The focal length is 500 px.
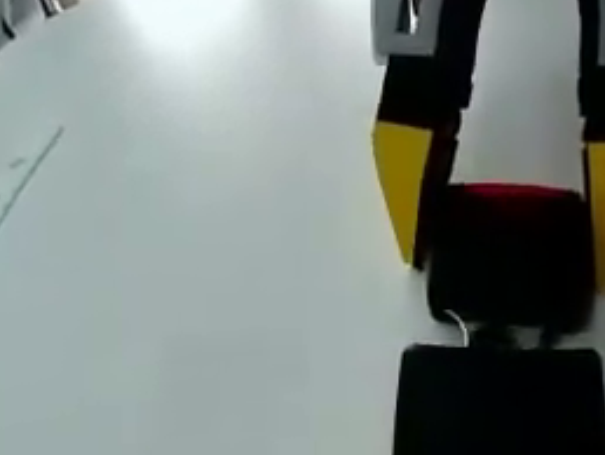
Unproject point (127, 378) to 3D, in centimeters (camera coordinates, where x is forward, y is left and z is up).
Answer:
(17.6, 7.0, -5.3)

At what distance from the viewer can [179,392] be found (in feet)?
0.54

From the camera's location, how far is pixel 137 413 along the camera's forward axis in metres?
0.16

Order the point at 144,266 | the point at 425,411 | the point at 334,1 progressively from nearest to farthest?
the point at 425,411 → the point at 144,266 → the point at 334,1

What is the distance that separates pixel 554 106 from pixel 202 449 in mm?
205

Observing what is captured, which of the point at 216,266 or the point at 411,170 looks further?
the point at 216,266

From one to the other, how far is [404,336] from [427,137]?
2.50 inches

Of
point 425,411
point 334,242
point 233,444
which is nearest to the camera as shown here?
point 425,411

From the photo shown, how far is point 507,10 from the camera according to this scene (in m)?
0.29

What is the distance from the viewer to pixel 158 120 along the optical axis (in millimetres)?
299

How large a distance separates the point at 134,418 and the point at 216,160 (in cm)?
12.9

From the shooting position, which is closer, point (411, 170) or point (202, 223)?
point (411, 170)

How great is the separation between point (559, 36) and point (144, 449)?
0.967ft

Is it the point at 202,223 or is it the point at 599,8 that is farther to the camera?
the point at 202,223

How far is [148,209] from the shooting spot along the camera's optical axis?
0.24m

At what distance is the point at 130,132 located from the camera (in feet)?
0.99

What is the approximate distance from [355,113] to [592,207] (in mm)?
136

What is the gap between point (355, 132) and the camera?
0.750 ft

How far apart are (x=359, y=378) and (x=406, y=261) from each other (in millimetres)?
45

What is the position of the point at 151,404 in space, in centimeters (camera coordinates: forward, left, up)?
(16.5, 5.8, -5.9)

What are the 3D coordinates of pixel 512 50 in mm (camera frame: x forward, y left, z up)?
(249, -110, 103)

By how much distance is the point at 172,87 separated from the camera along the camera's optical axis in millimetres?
326

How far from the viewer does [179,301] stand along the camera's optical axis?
19.1 centimetres
